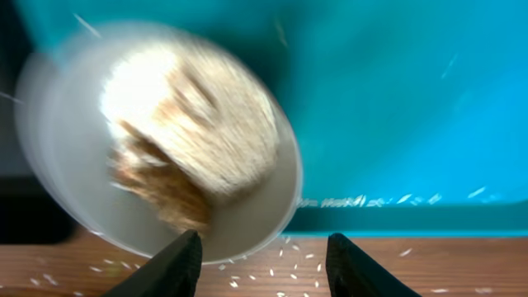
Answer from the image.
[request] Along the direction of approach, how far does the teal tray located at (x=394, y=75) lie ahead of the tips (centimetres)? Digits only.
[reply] 7
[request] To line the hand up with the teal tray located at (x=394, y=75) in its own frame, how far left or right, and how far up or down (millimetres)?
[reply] right: 70, up: 45
